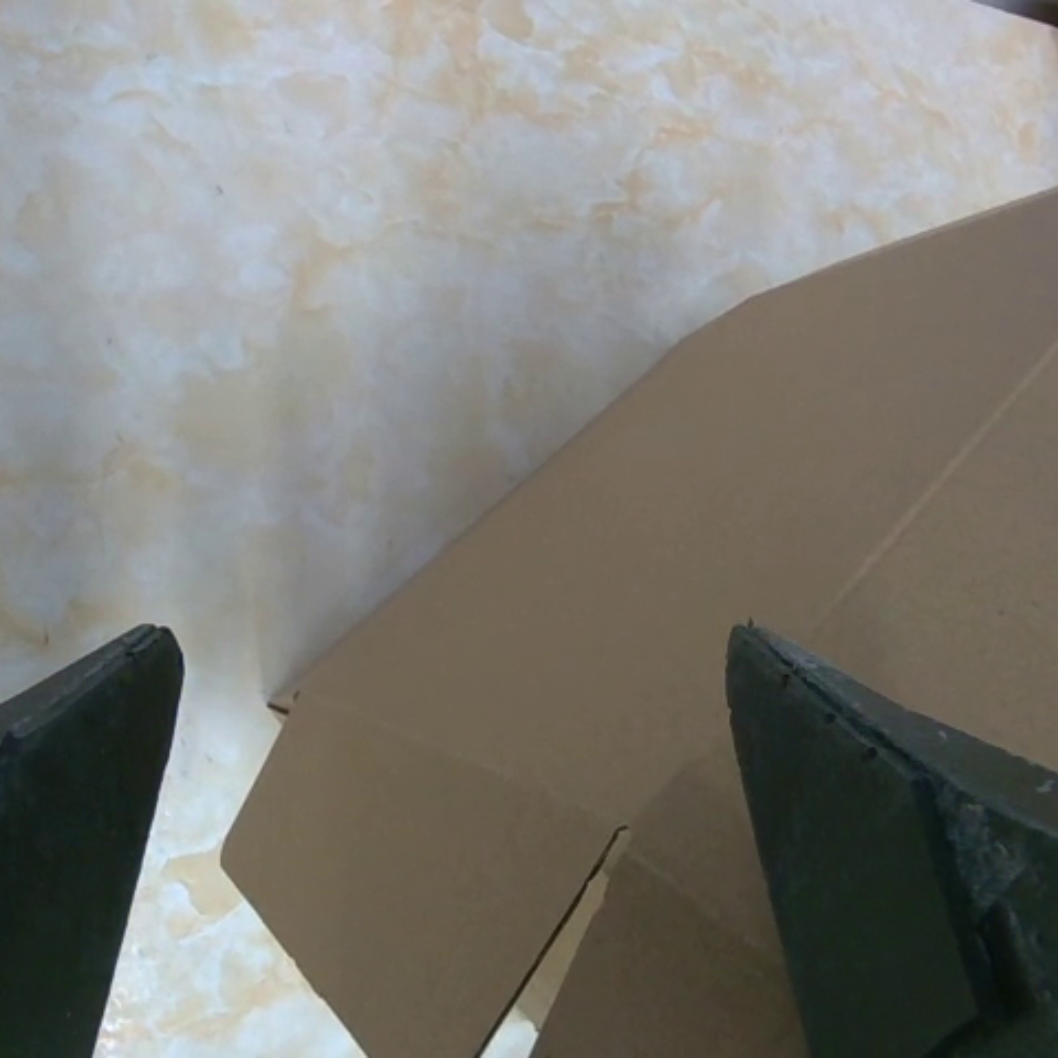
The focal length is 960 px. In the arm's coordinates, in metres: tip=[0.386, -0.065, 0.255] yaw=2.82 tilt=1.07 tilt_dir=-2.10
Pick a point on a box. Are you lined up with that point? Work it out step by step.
Box: at (988, 463)
Going straight down, the gripper lands at: (231, 675)
Offset right in the picture ≈ 0.111 m
Offset up in the picture ≈ 0.038 m
Picture right, in the arm's axes = (cos(yaw), sin(yaw)) = (cos(2.82), sin(2.82)) = (-0.949, 0.316)
Picture up, in the arm's axes = (-sin(yaw), cos(yaw)) = (-0.316, -0.949)
Move = offset right × picture right + offset up × picture up = 0.111 × (-0.949, 0.316) + 0.038 × (-0.316, -0.949) = (-0.117, -0.001) m
Goal = tip + move = (0.386, -0.065) + (-0.117, -0.001) = (0.269, -0.066) m
Distance to move = √((-0.117)² + (-0.001)²) = 0.117 m
Lined up (within 0.02 m)? 0.117 ≥ 0.02, so no
